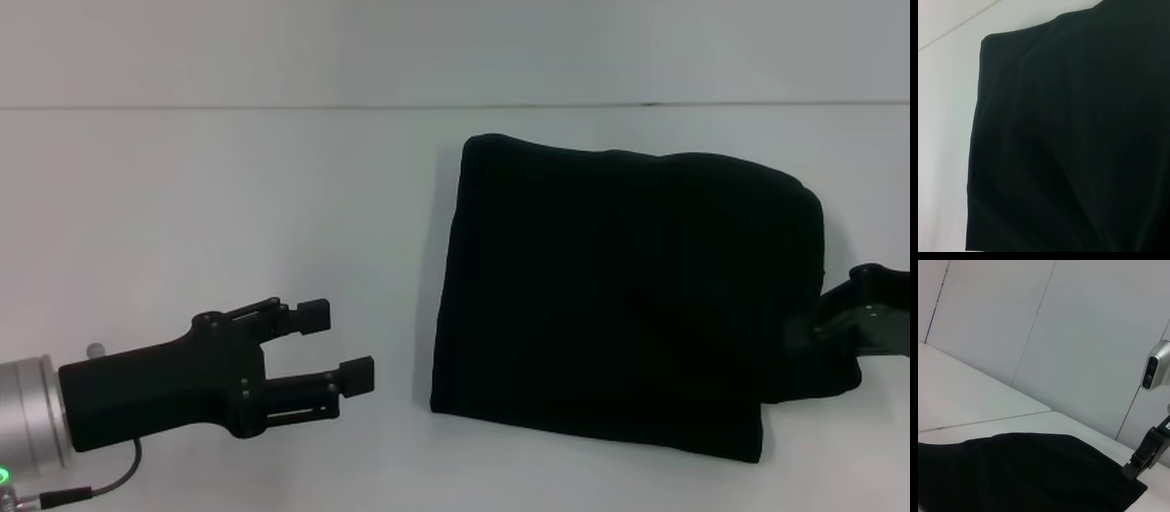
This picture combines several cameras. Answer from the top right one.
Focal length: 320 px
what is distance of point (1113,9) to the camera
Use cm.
Estimated at 29.8 cm.
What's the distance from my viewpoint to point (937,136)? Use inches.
19.3 in or so.
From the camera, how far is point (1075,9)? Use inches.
Roughly 13.2 in from the viewpoint.
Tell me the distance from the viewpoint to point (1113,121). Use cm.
About 27.4 cm from the camera.
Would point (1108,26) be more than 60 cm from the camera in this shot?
No.
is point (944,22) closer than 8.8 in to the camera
No.
